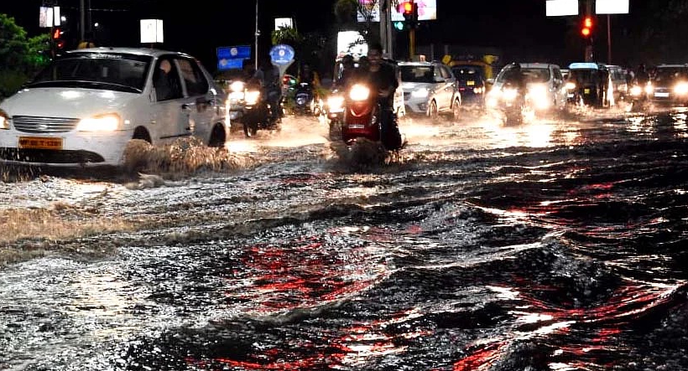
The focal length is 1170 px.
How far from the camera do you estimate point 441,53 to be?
69241 mm

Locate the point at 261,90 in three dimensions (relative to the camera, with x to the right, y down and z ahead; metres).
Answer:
(-1.57, -1.81, 22.22)

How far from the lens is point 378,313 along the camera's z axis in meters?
6.39

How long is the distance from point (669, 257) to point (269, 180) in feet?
19.4

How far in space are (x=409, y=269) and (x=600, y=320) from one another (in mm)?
1719

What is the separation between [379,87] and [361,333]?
1019cm

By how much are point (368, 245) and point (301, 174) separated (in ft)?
17.5

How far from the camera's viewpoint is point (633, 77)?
159 feet

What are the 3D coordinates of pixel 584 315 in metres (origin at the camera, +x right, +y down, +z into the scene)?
(1.30, 0.70, 6.36)

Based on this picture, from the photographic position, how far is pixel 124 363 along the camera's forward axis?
5.25m

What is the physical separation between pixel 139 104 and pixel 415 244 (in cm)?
551

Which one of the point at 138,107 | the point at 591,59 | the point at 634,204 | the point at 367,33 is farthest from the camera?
the point at 591,59

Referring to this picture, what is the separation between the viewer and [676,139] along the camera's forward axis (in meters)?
20.6

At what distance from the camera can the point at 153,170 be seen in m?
13.3

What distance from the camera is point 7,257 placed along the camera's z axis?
7.89m

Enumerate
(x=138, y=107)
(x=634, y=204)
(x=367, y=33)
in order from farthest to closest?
(x=367, y=33) > (x=138, y=107) > (x=634, y=204)

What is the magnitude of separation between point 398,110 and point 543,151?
580 centimetres

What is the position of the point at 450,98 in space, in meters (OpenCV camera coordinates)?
(2.61, -2.15, 28.96)

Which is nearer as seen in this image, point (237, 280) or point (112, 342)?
point (112, 342)

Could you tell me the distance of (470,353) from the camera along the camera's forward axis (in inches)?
214

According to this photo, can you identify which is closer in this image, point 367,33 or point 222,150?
point 222,150

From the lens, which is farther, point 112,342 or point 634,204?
point 634,204

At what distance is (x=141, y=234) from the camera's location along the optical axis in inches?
358
